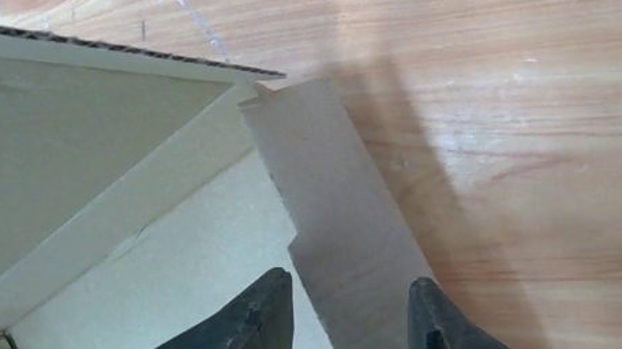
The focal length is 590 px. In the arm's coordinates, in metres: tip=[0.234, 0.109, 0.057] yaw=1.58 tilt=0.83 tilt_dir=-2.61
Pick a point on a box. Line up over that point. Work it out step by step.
Box: at (62, 184)
Going straight down, the gripper lands at: (376, 268)
Offset right in the picture ≈ -0.082 m
Offset up in the picture ≈ 0.024 m
Picture right, in the arm's axes = (cos(yaw), sin(yaw)) = (cos(1.58), sin(1.58)) = (-0.009, 1.000)
Picture up, in the arm's axes = (-sin(yaw), cos(yaw)) = (-1.000, -0.009)
Move = offset right · picture right + offset up · picture up = -0.082 · (-0.009, 1.000) + 0.024 · (-1.000, -0.009) = (-0.023, -0.082) m
Goal = tip + move = (0.234, 0.109) + (-0.023, -0.082) = (0.211, 0.027) m
Length of the move = √((-0.023)² + (-0.082)²) = 0.085 m
Lined up before the move (within 0.02 m)? 0.085 ≥ 0.02, so no
